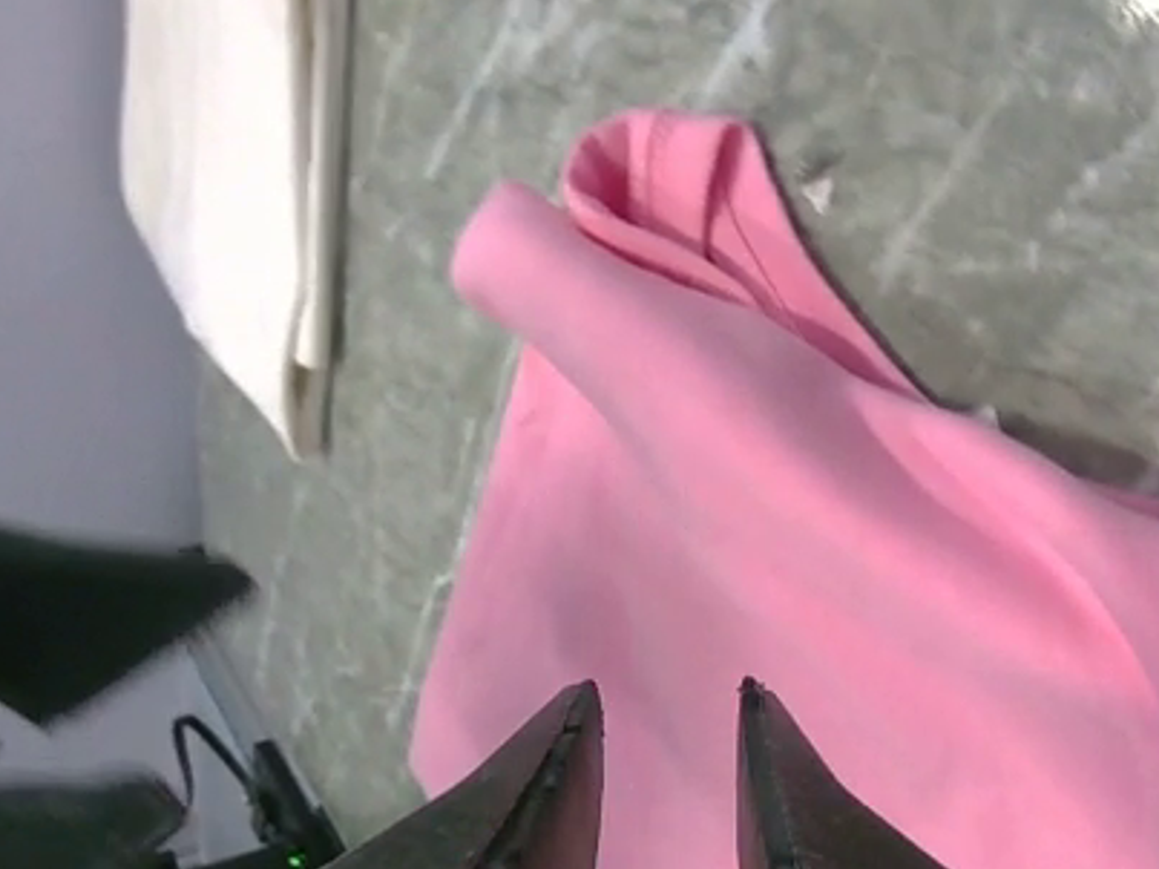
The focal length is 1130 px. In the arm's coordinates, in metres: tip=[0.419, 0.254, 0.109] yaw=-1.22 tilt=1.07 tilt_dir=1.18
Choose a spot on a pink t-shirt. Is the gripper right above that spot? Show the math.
Pink t-shirt: at (1097, 692)
Where the gripper would land: (960, 636)
Offset right in the picture ≈ 0.023 m
Offset up in the picture ≈ -0.004 m
Picture right, in the arm's axes = (cos(yaw), sin(yaw)) = (cos(-1.22), sin(-1.22)) = (0.344, -0.939)
Picture up, in the arm's axes = (-sin(yaw), cos(yaw)) = (0.939, 0.344)
Move = offset right * picture right + offset up * picture up = 0.023 * (0.344, -0.939) + (-0.004) * (0.939, 0.344) = (0.004, -0.023) m
New position = tip + move = (0.419, 0.254) + (0.004, -0.023) = (0.423, 0.231) m
Length of the move = sqrt(0.004^2 + (-0.023)^2) = 0.023 m
Lined up (within 0.02 m)? 0.023 >= 0.02, so no
